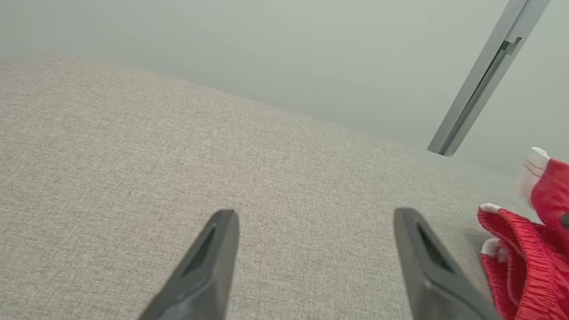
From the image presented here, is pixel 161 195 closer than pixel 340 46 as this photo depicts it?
Yes

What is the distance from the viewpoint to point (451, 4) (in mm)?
683

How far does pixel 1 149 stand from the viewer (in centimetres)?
29.7

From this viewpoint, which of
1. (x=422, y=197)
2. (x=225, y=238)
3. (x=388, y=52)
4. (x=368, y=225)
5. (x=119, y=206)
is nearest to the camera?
(x=225, y=238)

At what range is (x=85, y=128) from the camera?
341 millimetres

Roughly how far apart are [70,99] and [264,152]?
0.599 ft

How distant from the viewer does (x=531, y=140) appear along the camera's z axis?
31.67 inches

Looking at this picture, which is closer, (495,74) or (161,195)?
(161,195)

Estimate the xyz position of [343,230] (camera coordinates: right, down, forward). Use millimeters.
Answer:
(45, 55, 302)

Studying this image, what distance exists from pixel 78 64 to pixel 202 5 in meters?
0.310

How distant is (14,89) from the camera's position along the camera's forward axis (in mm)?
376

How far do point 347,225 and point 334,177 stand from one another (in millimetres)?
68

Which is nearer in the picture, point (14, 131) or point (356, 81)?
point (14, 131)

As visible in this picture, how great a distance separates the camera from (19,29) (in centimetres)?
76.8

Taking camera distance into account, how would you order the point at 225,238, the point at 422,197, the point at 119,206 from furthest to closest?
the point at 422,197
the point at 119,206
the point at 225,238

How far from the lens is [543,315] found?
0.745 feet

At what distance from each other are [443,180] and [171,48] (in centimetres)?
55.5

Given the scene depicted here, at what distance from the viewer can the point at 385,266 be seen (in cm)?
27.8

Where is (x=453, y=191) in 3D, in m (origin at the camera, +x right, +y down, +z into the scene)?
(0.183, 0.033, 0.409)

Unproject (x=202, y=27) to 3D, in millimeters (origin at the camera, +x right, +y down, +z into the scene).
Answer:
(-144, -234, 732)

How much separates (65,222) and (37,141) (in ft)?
0.316

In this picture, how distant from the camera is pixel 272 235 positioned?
0.279 meters
